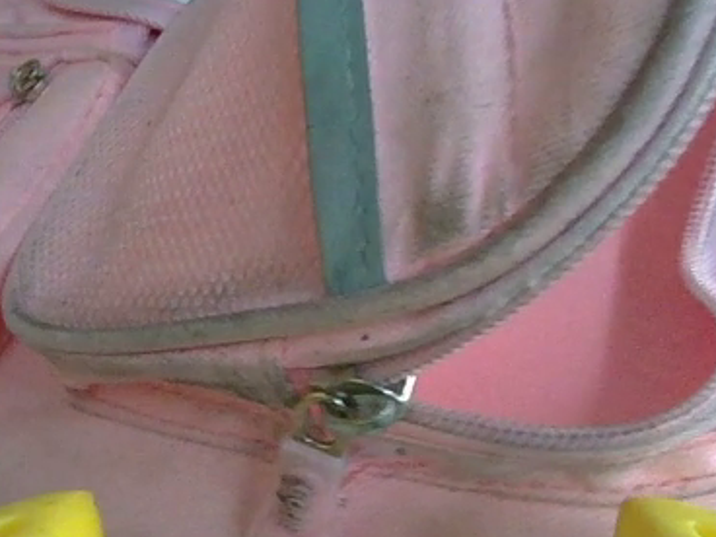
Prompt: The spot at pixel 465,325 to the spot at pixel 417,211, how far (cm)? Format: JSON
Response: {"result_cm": 1.7}

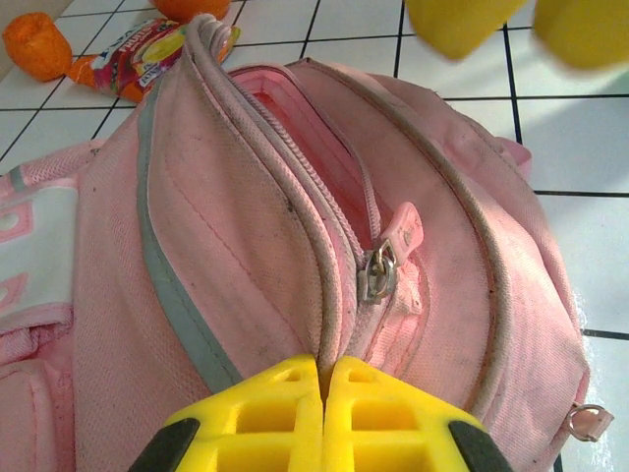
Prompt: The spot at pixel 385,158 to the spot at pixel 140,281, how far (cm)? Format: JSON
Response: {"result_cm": 9.8}

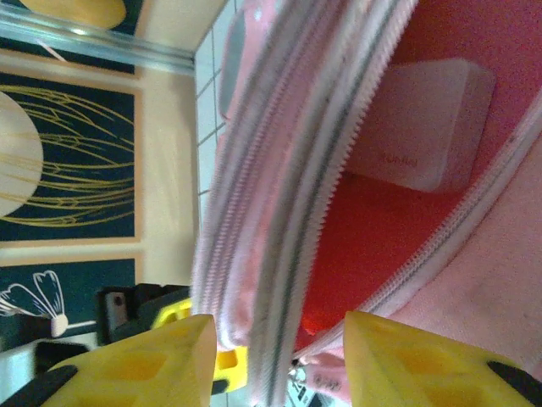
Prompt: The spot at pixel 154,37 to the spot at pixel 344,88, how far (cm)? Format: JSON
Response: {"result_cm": 73.6}

